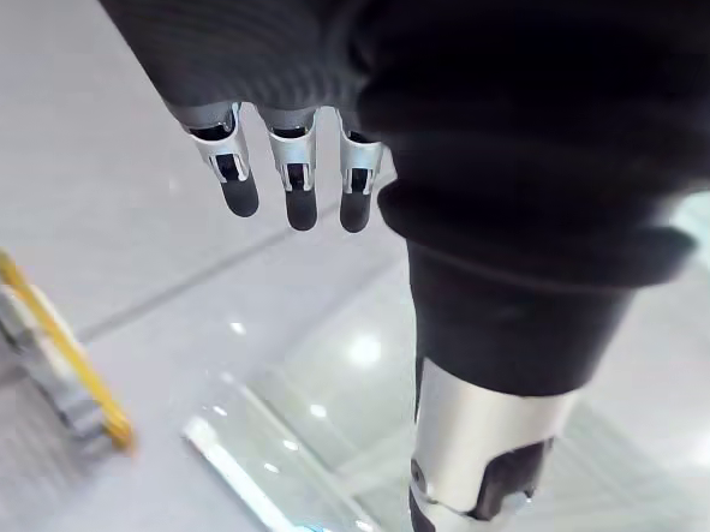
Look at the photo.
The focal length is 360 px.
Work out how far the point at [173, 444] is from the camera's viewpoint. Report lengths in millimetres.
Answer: 438 millimetres
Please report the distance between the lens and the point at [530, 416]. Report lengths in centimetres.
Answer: 6.3 centimetres
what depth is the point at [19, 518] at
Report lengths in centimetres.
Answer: 35.3 centimetres
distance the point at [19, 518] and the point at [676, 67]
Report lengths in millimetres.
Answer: 550 millimetres
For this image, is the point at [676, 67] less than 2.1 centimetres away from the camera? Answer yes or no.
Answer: No
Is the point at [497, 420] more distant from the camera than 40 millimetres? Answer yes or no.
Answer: Yes
